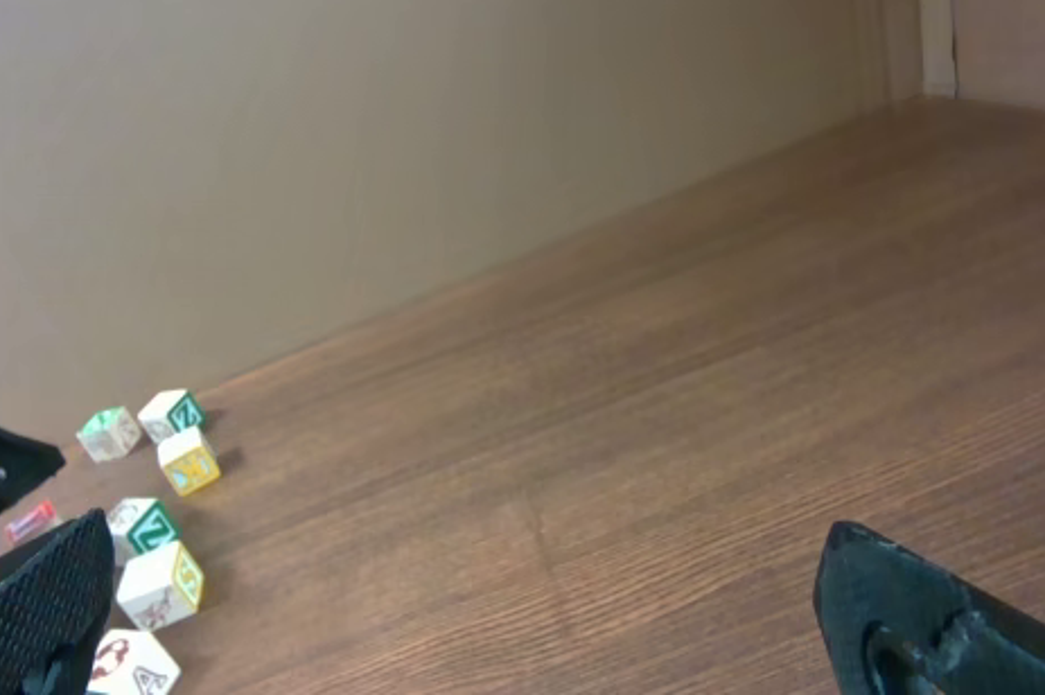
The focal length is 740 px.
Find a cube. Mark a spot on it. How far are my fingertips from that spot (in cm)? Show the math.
Where the fingertips would meet: at (462, 556), depth ~ 9.5 cm
Cube: at (163, 581), depth ~ 37.2 cm
Forward = object depth - fingertip depth = 37.2 - 9.5 = 27.7 cm
Right of the fingertips ~ -15.3 cm
Down from the fingertips ~ 11.5 cm
Distance = sqrt(forward**2 + right**2 + down**2) = sqrt(27.7**2 + (-15.3)**2 + 11.5**2) = 33.7 cm
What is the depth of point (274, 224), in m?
0.596
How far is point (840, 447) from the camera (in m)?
0.327
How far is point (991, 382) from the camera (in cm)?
32.9
